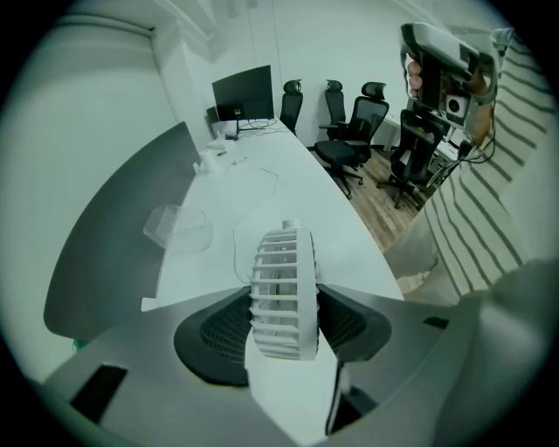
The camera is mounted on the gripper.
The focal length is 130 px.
Check which of the spot at [176, 276] and the spot at [370, 220] is farther from the camera.
spot at [370, 220]
Checking: how far is the spot at [272, 192] from the spot at [378, 215]? I need it in meters.
1.359
Distance of the spot at [326, 293] from the lens? I need it in meters.
0.075
I need to know: is the spot at [378, 215] over 0.87 meters from the camera?
yes
How far is the spot at [252, 115] from me, looking through this camera? I need it in meters.
0.798
